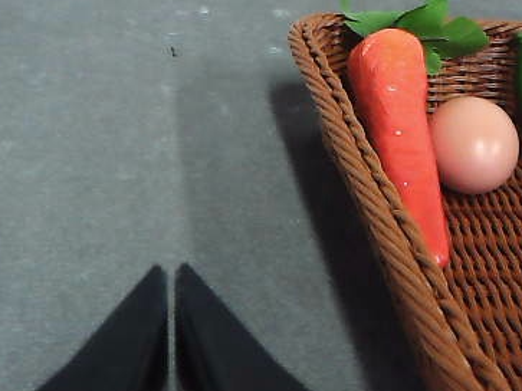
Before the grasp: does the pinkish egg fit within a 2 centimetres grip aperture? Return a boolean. False
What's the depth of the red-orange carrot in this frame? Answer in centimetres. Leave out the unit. 33.5
